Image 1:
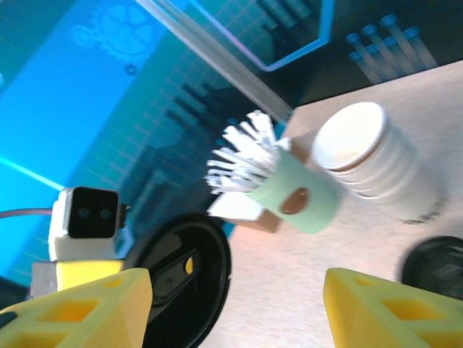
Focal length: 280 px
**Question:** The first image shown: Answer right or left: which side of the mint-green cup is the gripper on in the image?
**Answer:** Left

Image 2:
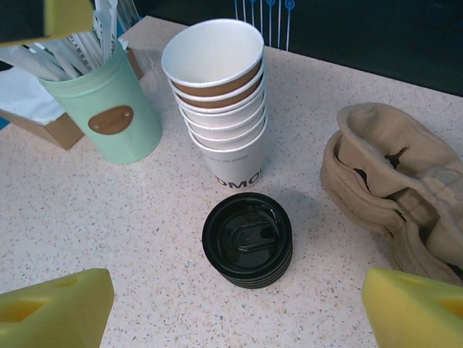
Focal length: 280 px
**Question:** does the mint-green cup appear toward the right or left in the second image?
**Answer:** Left

